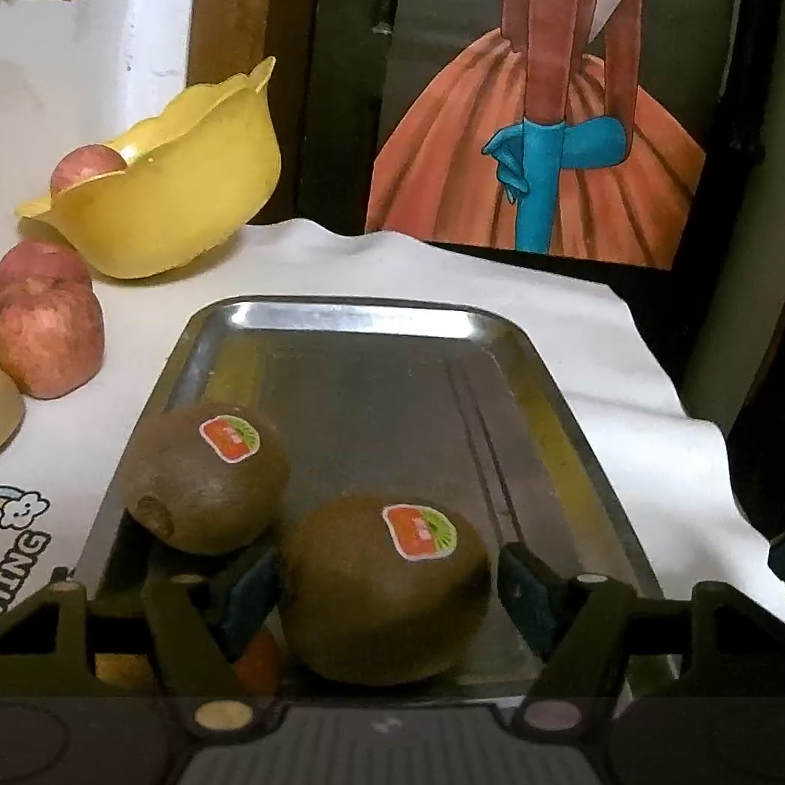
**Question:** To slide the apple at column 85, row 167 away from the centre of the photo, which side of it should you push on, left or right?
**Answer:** right

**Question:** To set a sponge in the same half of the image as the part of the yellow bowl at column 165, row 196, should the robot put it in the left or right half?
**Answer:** left

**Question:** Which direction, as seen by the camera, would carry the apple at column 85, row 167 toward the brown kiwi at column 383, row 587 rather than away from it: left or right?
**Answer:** right

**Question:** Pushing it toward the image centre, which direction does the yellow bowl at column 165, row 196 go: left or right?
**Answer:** right

